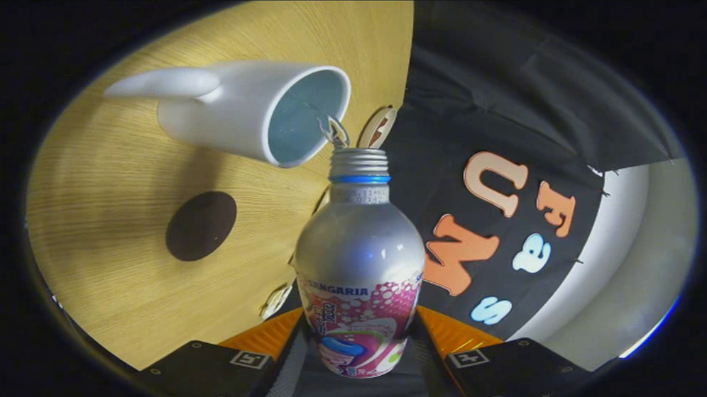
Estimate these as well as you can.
Quick one: depth of the white cup near (255, 107)? Reply in plain English.
Answer: Roughly 8.8 centimeters from the viewpoint.
Give me the direct distance from the white cup near (255, 107) to the bottle near (358, 274). Reply in plain English.
Answer: ~9.2 centimeters
Which of the bottle near (358, 274) and the dark round coaster near (201, 225) is the camera farther from? Reply in plain English.
Answer: The dark round coaster, it's more distant.
